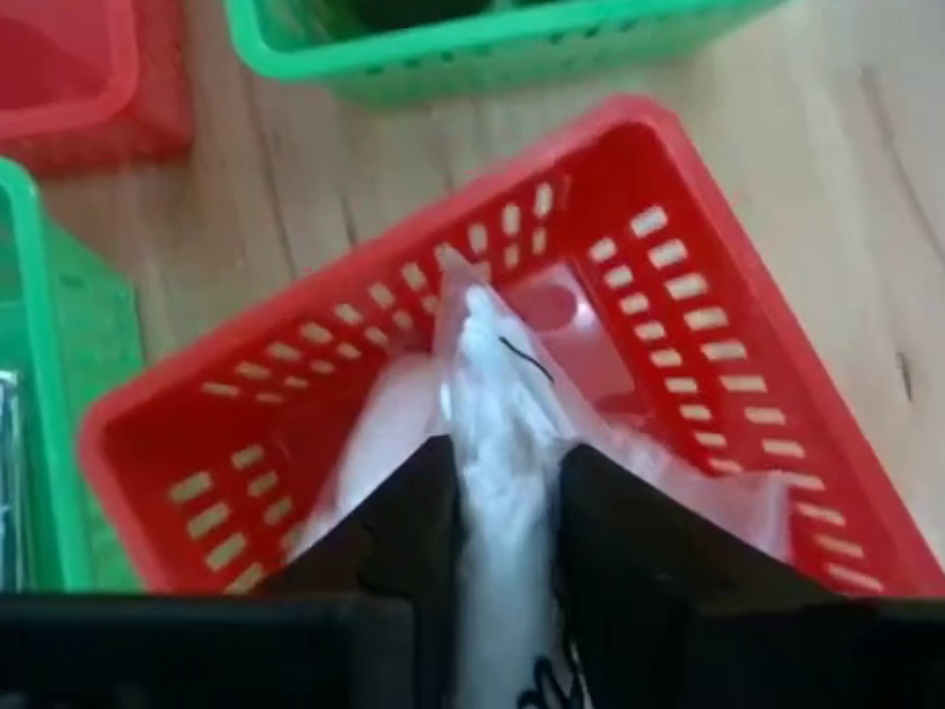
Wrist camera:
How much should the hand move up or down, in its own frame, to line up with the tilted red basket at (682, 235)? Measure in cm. up by 3.4 centimetres
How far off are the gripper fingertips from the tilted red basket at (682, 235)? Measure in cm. 5.0 centimetres
